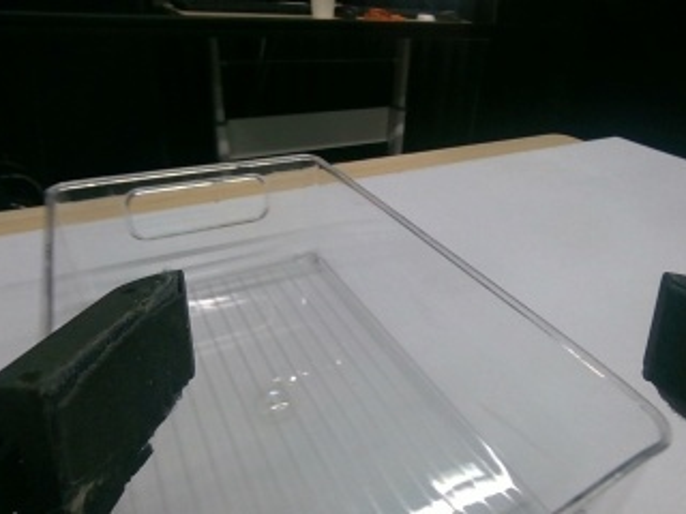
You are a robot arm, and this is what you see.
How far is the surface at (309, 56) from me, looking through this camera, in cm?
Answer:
174.6 cm
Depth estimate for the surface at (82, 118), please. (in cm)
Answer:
133.5 cm
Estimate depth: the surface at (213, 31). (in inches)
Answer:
45.6 in
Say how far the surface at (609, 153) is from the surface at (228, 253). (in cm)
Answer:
53.0 cm
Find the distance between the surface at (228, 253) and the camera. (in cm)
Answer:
35.6 cm
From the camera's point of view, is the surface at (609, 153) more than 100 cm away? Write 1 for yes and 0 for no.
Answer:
0
